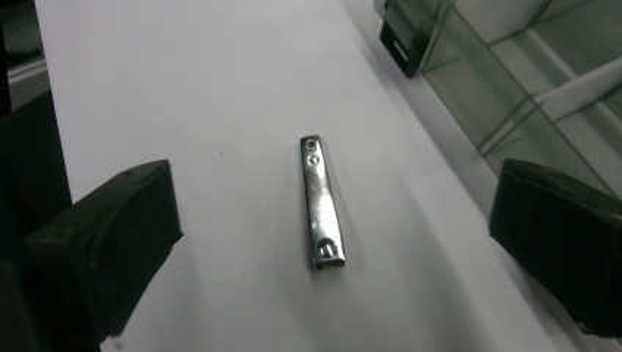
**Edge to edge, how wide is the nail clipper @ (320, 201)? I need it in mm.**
Somewhere near 11 mm.

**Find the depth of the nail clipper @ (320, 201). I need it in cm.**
The nail clipper @ (320, 201) sits about 12.9 cm away.

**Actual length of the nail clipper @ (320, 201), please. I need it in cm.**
Around 5.6 cm, longest side.

